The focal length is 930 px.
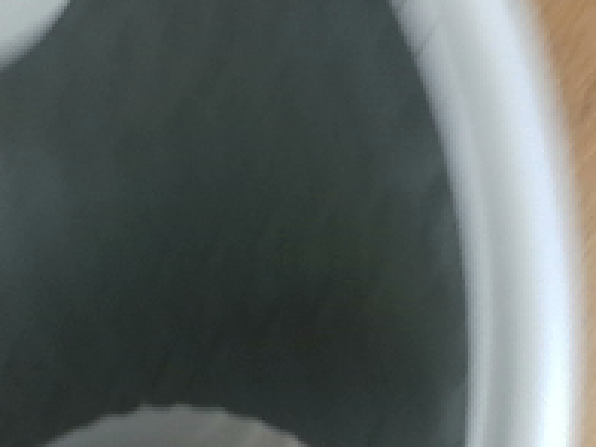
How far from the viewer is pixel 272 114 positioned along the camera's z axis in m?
0.171

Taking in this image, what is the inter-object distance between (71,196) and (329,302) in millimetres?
51

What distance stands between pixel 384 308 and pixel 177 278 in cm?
3.8

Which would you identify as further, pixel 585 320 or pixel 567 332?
pixel 585 320

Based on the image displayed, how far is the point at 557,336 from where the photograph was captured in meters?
0.159

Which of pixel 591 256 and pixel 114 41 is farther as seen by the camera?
pixel 591 256

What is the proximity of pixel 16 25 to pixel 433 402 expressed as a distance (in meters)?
0.101

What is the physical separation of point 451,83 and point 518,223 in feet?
0.092

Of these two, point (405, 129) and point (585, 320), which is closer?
point (405, 129)

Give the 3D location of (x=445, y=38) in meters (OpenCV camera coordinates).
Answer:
(0.026, -0.033, 0.168)

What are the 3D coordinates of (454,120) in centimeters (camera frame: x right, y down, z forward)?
(2.8, -1.9, 17.0)

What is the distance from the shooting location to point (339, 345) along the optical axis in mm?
168

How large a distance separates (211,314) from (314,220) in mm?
26

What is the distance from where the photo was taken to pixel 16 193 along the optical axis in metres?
0.169

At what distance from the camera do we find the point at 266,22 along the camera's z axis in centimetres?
17.2

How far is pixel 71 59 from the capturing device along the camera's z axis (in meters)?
0.170

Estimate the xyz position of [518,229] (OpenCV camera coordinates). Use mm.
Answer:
(38, 1, 163)

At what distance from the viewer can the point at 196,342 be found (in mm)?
168

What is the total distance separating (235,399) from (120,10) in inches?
2.91

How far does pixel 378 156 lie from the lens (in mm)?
171

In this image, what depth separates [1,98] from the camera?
16.9cm
